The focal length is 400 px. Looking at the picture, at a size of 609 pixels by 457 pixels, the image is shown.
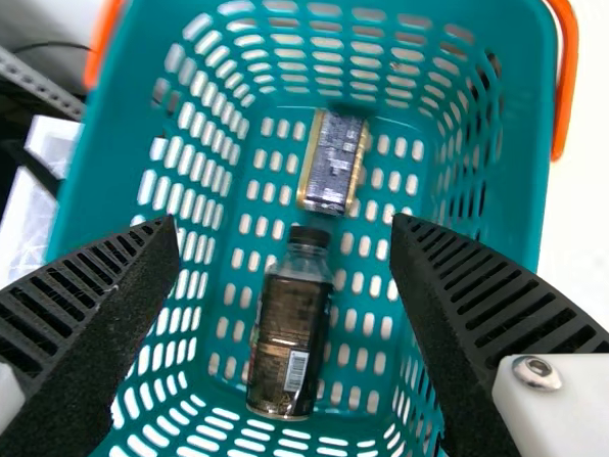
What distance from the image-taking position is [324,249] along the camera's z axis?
36.7 cm

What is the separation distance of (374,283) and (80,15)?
631 millimetres

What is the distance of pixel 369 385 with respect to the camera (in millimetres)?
390

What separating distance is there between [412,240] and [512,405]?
58mm

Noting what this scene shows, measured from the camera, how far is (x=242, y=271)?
42.1 cm

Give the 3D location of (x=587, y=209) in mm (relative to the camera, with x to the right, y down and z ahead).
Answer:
(185, -13, 256)

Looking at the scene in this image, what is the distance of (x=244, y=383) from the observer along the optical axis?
0.404 meters

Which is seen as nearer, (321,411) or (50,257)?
(50,257)

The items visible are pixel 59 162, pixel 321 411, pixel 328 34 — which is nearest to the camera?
pixel 328 34

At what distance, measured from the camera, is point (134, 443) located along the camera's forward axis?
29.3 centimetres

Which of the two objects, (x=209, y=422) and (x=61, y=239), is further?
(x=209, y=422)

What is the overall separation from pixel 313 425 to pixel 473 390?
335 millimetres

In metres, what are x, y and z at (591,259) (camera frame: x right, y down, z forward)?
(0.185, 0.020, 0.252)

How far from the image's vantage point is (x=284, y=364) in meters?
0.331

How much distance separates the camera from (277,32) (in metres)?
0.331

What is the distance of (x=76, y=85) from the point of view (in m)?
0.925

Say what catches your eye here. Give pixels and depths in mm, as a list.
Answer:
- striped label [295, 371]: 330 mm
- black cap [311, 237]: 361 mm

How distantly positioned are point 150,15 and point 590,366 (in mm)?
294
